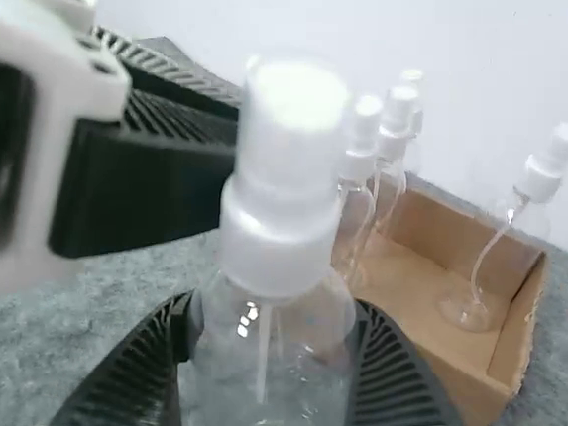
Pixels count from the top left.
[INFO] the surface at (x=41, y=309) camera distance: 27 cm.
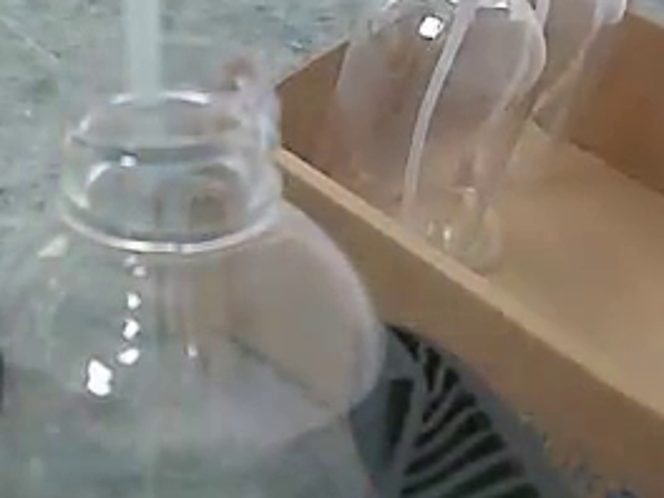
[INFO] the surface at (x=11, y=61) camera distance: 35 cm.
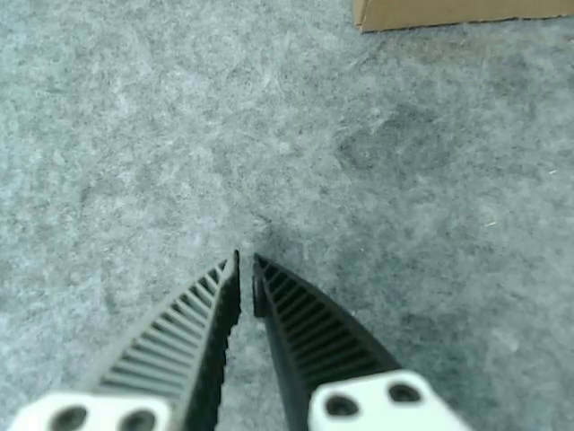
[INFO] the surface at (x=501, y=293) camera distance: 16 cm.
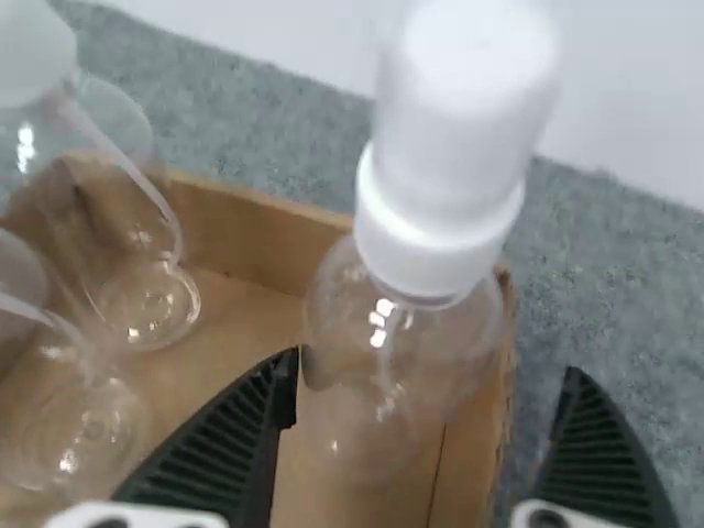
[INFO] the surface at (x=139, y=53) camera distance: 33 cm.
